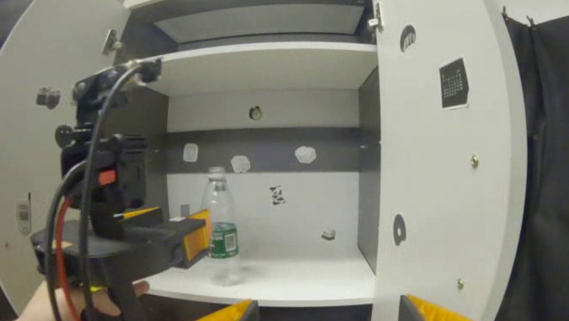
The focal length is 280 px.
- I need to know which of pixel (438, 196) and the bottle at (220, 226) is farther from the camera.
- The bottle at (220, 226)
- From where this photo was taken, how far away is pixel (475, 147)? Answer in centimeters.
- ~16.7 cm
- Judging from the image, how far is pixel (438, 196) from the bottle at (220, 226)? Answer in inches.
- ~16.2 in
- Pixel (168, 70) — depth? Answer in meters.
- ~0.482 m
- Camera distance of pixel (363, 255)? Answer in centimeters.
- ~59.9 cm
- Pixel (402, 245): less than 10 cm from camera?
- No
